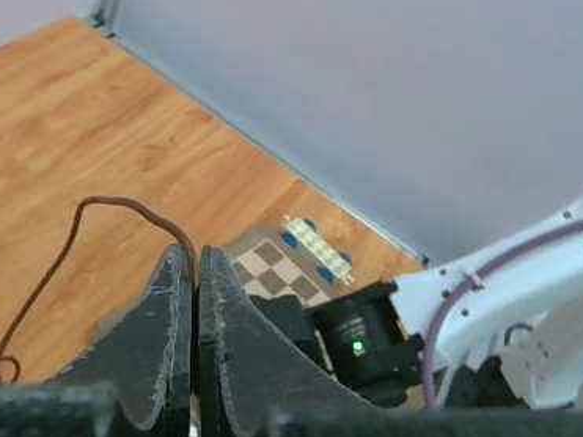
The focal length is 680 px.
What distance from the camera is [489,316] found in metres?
0.50

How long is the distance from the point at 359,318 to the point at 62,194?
441 millimetres

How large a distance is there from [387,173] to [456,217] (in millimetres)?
119

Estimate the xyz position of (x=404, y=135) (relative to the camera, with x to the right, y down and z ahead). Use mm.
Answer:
(160, -122, 1014)

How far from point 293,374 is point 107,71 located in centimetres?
97.0

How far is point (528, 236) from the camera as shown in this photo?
0.51m

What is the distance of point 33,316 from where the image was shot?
67.4 centimetres

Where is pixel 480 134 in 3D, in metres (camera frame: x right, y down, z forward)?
(0.254, -0.117, 0.968)

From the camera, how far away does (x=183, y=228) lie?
84.7cm

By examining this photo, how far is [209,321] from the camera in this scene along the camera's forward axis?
0.324 feet

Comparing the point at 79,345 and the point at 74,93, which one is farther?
the point at 74,93

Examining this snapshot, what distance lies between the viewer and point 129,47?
1124 mm

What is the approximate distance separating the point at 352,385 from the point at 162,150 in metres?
0.52

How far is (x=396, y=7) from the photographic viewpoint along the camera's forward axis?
0.92 m

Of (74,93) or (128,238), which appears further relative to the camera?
(74,93)

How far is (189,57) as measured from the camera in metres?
1.09

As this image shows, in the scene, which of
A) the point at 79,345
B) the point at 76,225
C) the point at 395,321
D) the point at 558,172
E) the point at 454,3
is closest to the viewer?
the point at 395,321

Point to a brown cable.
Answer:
(57, 263)
